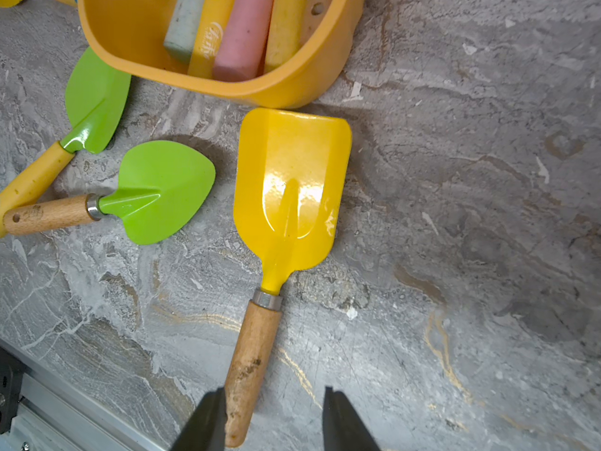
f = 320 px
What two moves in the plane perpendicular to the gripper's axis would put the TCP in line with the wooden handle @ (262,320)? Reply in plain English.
The gripper should go 1.0 centimetres left and 4.5 centimetres down.

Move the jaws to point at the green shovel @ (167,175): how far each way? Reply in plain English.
Go 8.3 centimetres left and 1.5 centimetres up.

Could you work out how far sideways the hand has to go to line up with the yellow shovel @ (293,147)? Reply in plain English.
0.8 centimetres right, more or less.

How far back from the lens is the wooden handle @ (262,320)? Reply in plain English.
It's 19.1 centimetres away.

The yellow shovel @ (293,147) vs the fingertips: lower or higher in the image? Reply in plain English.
In the image, the yellow shovel @ (293,147) appears higher than the fingertips.

